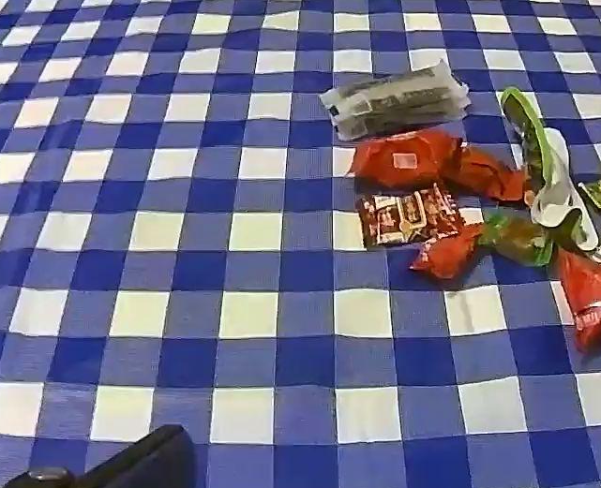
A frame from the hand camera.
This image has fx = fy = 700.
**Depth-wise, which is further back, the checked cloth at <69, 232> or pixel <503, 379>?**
checked cloth at <69, 232>

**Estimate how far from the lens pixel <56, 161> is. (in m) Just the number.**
0.429

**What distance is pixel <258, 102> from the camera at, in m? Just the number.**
0.463

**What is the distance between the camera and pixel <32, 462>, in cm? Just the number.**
28.9

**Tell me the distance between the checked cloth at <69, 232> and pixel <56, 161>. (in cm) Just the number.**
6.8

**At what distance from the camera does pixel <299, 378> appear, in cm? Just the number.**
31.5

